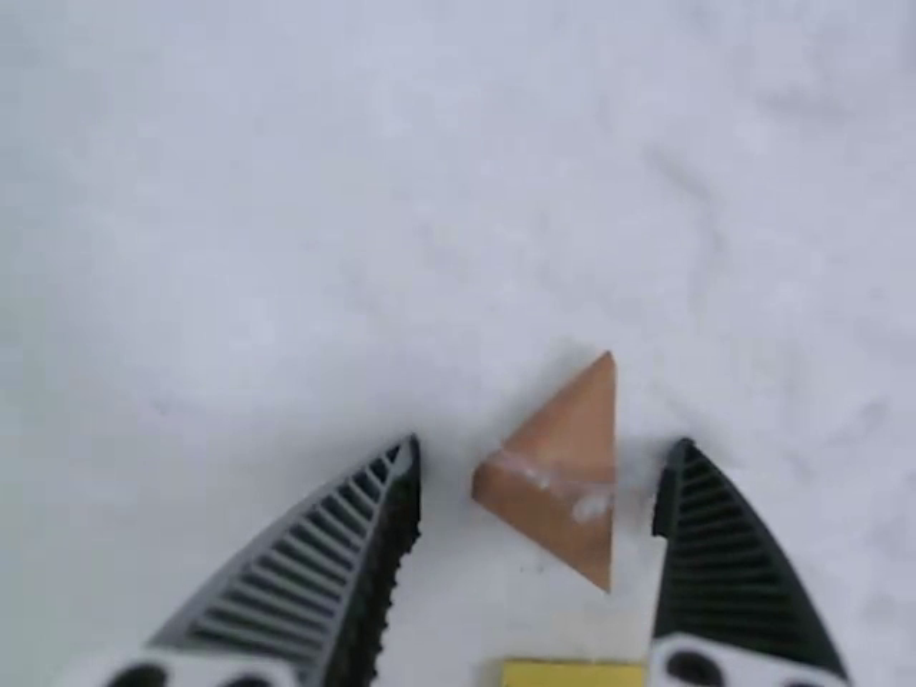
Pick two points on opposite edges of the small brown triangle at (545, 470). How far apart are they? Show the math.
True size ≈ 2.6 cm
Edge pixels: (476, 469), (614, 471)
Size in the image = √((614 − 476)² + (471 − 469)²) = 138 px
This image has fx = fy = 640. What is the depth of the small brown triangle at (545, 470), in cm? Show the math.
Distance from the camera = focal length × true size ÷ size in the image = 640 × 2.6 ÷ 138 = 12.1 cm
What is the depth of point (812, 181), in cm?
9.7
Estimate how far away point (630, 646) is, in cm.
13.9
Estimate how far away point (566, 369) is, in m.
0.11
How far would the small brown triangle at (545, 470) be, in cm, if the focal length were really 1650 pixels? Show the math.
Distance from the camera = focal length × true size ÷ size in the image = 1650 × 2.6 ÷ 138 = 31.1 cm
